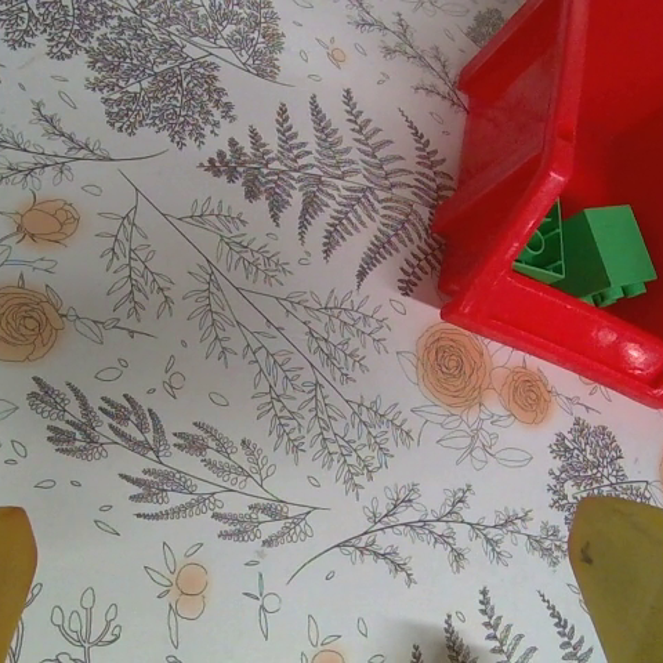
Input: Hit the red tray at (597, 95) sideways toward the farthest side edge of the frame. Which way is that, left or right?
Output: left
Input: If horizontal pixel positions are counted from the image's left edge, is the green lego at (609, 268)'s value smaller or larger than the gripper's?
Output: larger
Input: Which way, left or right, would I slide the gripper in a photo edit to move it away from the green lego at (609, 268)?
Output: left
